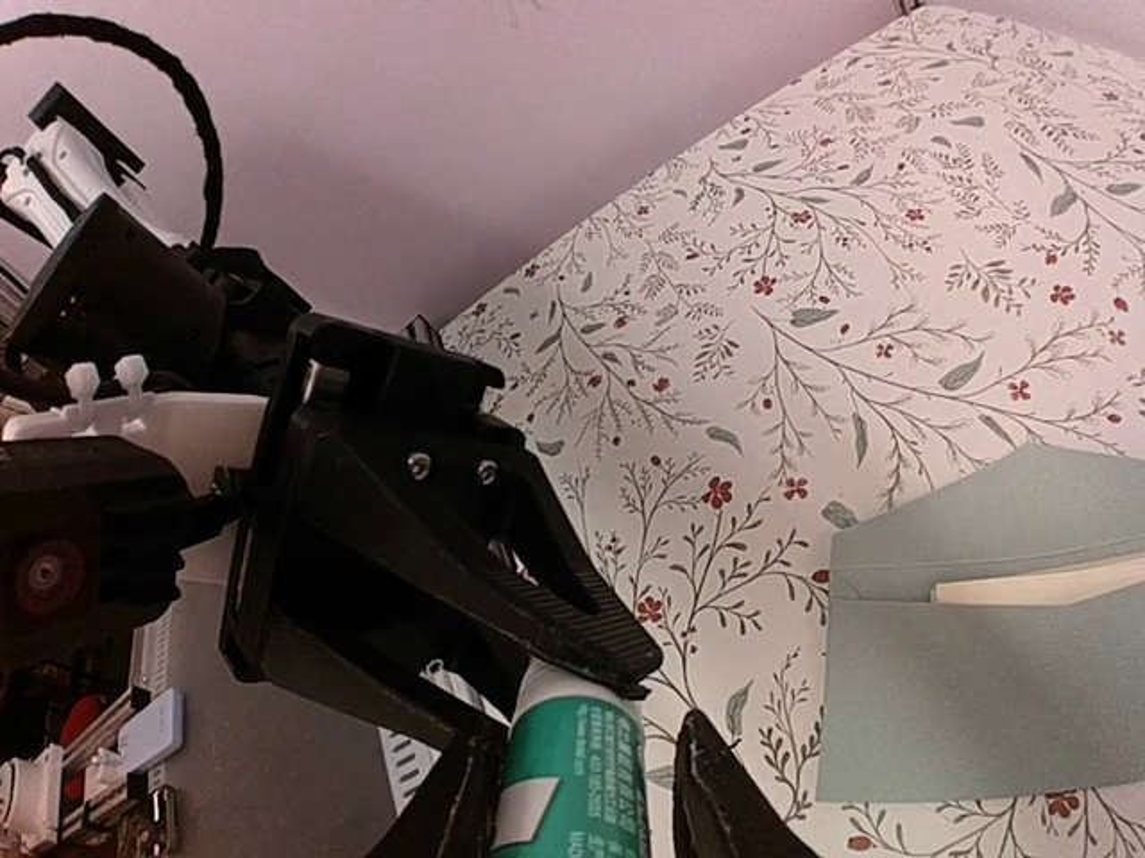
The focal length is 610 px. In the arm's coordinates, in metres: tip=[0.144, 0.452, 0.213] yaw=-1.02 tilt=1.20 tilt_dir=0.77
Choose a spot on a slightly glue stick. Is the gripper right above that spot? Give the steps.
Slightly glue stick: at (575, 794)
Going straight down, the gripper lands at: (582, 736)
Gap right in the picture ≈ 0.009 m
Gap up in the picture ≈ -0.012 m
Picture right, in the arm's axes = (cos(yaw), sin(yaw)) = (cos(-1.02), sin(-1.02)) = (0.523, -0.852)
Picture up, in the arm's axes = (-sin(yaw), cos(yaw)) = (0.852, 0.523)
Move = gap right × picture right + gap up × picture up = 0.009 × (0.523, -0.852) + (-0.012) × (0.852, 0.523) = (-0.006, -0.014) m
Target = tip + move = (0.144, 0.452) + (-0.006, -0.014) = (0.138, 0.438) m
Distance to move = √((-0.006)² + (-0.014)²) = 0.015 m
Lined up (within 0.02 m)? 0.015 < 0.02, so yes
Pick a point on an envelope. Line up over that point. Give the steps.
Envelope: at (956, 701)
Going straight down, the gripper lands at: (582, 736)
Gap right in the picture ≈ 0.074 m
Gap up in the picture ≈ 0.021 m
Picture right, in the arm's axes = (cos(yaw), sin(yaw)) = (cos(-1.02), sin(-1.02)) = (0.523, -0.852)
Picture up, in the arm's axes = (-sin(yaw), cos(yaw)) = (0.852, 0.523)
Move = gap right × picture right + gap up × picture up = 0.074 × (0.523, -0.852) + 0.021 × (0.852, 0.523) = (0.057, -0.052) m
Target = tip + move = (0.144, 0.452) + (0.057, -0.052) = (0.201, 0.400) m
Distance to move = √(0.057² + (-0.052)²) = 0.077 m
Lined up before the move (within 0.02 m)? 0.077 ≥ 0.02, so no
